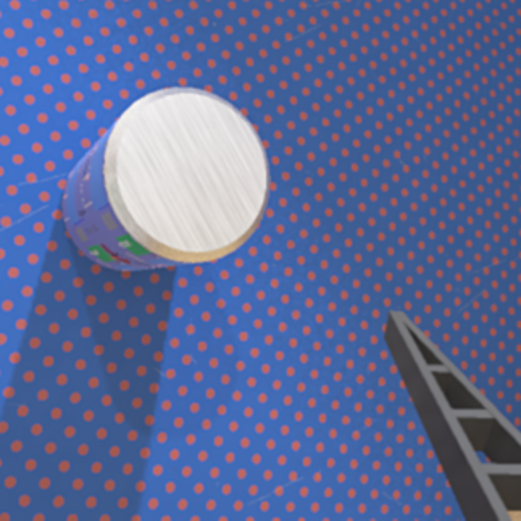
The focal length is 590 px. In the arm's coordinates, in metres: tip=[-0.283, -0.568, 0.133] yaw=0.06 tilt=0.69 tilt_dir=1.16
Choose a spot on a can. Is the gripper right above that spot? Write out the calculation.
Can: at (168, 184)
Spot straight below the gripper: (67, 305)
Offset right in the picture ~ 0.019 m
Offset up in the picture ~ 0.050 m
Picture right, in the arm's axes = (cos(yaw), sin(yaw)) = (cos(0.06), sin(0.06)) = (0.998, 0.060)
Picture up, in the arm's axes = (-sin(yaw), cos(yaw)) = (-0.060, 0.998)
Move = offset right * picture right + offset up * picture up = 0.019 * (0.998, 0.060) + 0.050 * (-0.060, 0.998) = (0.016, 0.051) m
Goal = tip + move = (-0.283, -0.568) + (0.016, 0.051) = (-0.267, -0.517) m
Distance to move = sqrt(0.016**2 + 0.051**2) = 0.053 m
Lined up (within 0.02 m)? 0.053 >= 0.02, so no
